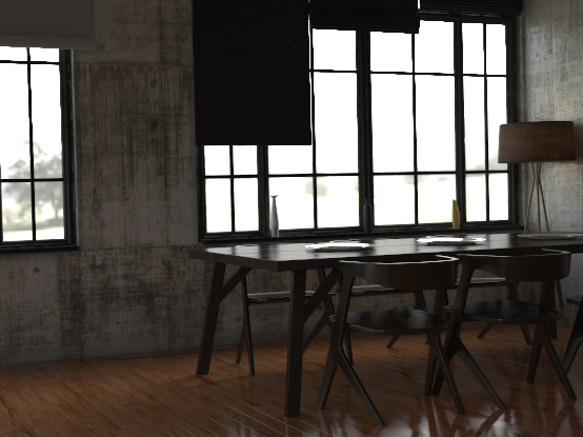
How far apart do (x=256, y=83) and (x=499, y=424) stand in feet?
14.4

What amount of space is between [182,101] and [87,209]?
52.8 inches

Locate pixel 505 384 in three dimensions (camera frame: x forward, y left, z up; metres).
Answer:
(6.90, -1.54, -1.20)

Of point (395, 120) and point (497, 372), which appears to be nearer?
point (497, 372)

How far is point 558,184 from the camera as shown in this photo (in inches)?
393

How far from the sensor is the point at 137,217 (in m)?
8.42

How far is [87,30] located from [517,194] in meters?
5.05

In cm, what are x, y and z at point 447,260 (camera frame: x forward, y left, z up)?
(585, -96, -26)

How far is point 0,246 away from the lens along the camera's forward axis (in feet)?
26.0

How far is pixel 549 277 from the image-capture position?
20.4ft

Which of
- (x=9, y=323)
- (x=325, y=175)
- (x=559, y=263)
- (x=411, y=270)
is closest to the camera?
(x=411, y=270)

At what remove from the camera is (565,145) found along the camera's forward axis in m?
9.35

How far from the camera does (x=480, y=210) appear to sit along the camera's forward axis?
1026 cm

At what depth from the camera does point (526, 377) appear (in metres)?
7.16

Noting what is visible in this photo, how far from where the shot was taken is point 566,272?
6.30m

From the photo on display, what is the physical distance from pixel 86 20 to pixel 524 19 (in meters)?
4.87

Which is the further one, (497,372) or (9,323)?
(9,323)

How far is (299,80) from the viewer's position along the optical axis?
9167 mm

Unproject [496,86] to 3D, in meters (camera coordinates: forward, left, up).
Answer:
(10.33, -2.21, 1.43)

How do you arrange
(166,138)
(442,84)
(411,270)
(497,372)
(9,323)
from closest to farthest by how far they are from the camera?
(411,270), (497,372), (9,323), (166,138), (442,84)

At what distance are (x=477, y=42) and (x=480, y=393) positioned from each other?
479 cm

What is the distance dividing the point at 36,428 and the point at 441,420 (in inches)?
99.1
